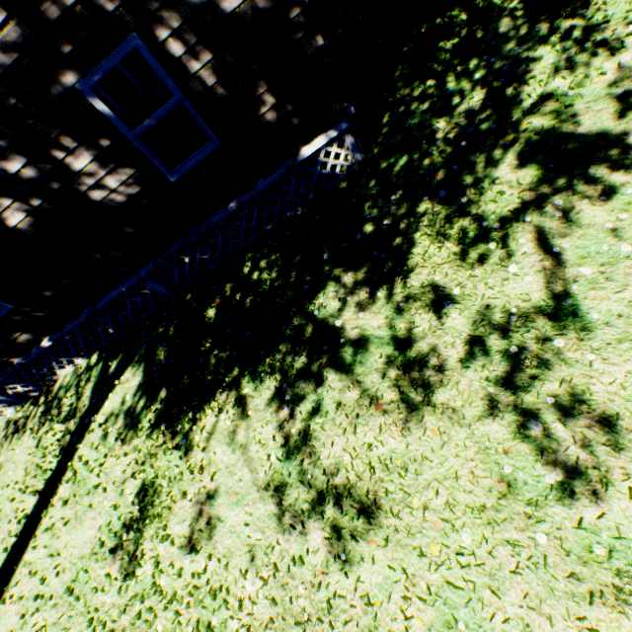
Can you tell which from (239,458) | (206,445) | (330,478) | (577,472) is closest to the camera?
(577,472)

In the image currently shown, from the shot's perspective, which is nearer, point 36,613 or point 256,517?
point 256,517

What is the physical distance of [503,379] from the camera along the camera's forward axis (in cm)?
364

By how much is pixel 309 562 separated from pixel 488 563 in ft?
6.23

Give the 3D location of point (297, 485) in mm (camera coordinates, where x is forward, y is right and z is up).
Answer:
(4145, -240, -2221)

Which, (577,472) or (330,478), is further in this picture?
(330,478)

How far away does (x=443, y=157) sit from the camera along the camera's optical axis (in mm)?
5434

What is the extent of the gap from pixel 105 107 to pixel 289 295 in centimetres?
372

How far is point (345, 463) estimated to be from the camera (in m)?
3.98

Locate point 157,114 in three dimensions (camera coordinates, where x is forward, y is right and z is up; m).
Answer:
(4.56, -2.29, 2.91)

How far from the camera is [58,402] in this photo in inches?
293

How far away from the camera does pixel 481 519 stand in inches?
125

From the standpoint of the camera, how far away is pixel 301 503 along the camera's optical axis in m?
4.02

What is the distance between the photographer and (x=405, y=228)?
521 centimetres

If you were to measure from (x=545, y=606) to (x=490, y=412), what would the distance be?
166cm

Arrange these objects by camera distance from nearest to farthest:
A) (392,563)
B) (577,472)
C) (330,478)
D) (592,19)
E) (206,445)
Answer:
1. (577,472)
2. (392,563)
3. (330,478)
4. (206,445)
5. (592,19)

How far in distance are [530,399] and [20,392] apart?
11478mm

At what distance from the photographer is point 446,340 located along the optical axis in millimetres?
4121

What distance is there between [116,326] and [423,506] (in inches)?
284

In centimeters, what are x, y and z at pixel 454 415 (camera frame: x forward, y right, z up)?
(370, 163, -116)

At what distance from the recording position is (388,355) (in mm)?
4379

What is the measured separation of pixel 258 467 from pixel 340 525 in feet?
4.56

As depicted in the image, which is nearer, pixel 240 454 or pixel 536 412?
pixel 536 412
